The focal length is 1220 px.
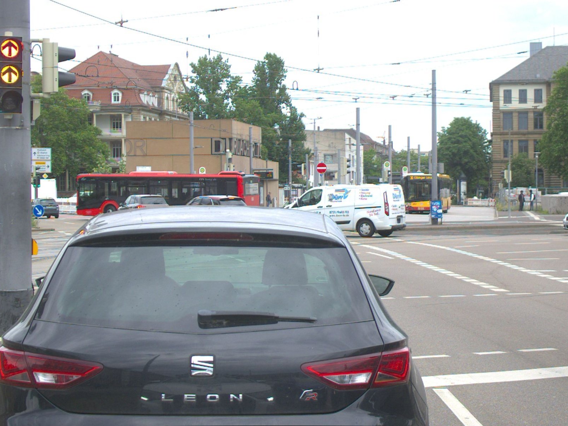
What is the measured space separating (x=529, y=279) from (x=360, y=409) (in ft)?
63.3

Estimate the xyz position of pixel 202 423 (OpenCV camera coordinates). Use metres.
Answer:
(-0.28, 0.72, 4.18)

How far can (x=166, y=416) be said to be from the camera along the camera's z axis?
4146mm

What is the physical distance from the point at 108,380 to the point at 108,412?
0.11 meters

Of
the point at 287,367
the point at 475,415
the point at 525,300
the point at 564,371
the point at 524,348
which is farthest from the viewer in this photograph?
the point at 525,300

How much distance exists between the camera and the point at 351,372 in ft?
14.0

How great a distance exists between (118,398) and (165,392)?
0.54 ft

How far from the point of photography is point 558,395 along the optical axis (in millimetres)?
9543

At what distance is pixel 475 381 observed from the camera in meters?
10.2

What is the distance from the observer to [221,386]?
4.18 metres

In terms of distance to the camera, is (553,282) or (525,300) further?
(553,282)

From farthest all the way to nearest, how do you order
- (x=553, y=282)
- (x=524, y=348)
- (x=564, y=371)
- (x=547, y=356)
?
(x=553, y=282)
(x=524, y=348)
(x=547, y=356)
(x=564, y=371)

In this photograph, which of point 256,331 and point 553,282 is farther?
point 553,282

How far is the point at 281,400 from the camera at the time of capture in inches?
166

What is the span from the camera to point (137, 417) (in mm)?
4172

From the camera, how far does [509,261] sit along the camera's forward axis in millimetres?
28216

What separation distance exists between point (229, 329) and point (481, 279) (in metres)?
19.1

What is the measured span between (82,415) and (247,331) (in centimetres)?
64

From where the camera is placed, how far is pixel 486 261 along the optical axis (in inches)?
1112

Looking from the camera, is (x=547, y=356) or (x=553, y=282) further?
(x=553, y=282)

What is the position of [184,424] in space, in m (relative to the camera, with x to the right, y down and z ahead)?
(-0.34, 0.72, 4.17)

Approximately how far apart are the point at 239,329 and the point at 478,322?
11.4 meters

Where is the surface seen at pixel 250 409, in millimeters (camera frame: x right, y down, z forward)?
(-116, 673, 4185)
